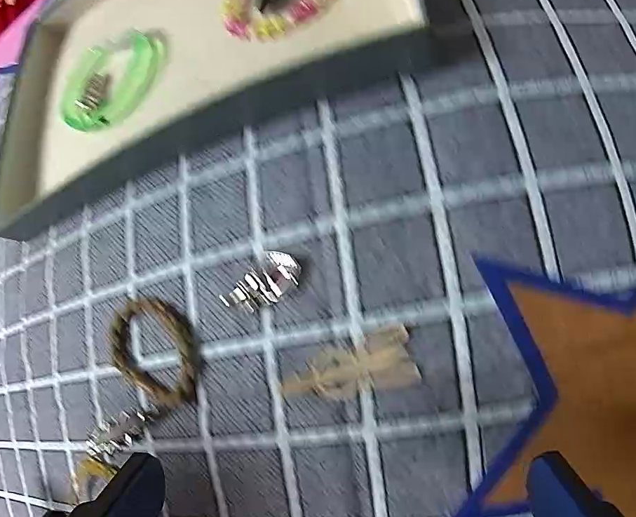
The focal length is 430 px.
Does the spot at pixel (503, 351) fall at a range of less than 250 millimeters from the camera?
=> yes
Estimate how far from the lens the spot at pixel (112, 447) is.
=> 201 millimeters
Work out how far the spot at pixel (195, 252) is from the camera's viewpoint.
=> 200 millimeters
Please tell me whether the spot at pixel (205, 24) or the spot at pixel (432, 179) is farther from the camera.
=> the spot at pixel (205, 24)
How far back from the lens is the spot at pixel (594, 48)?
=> 152 millimeters
